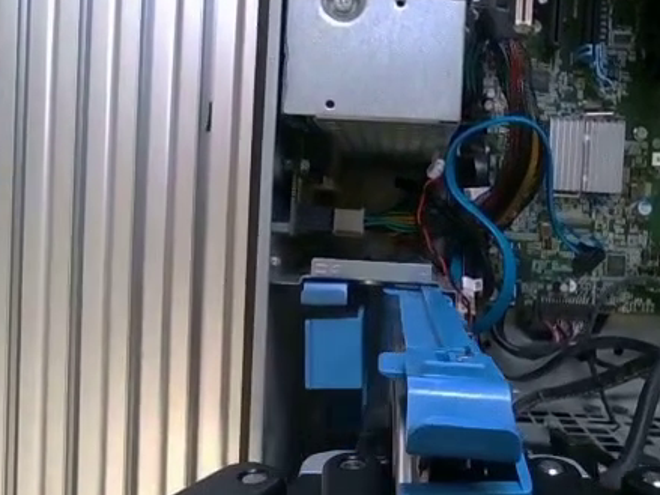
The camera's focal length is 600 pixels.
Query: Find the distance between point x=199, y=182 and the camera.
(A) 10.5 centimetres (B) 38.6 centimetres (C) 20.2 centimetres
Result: (B) 38.6 centimetres
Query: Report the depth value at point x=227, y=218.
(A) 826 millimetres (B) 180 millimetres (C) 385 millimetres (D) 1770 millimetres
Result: (C) 385 millimetres
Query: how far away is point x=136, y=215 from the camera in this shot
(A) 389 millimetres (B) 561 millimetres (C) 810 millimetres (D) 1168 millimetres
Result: (A) 389 millimetres
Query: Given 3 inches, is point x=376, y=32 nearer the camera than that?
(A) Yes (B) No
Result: (B) No
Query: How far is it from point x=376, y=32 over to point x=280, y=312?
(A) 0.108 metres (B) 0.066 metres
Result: (A) 0.108 metres
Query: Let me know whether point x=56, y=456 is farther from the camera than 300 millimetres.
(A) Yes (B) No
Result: (A) Yes
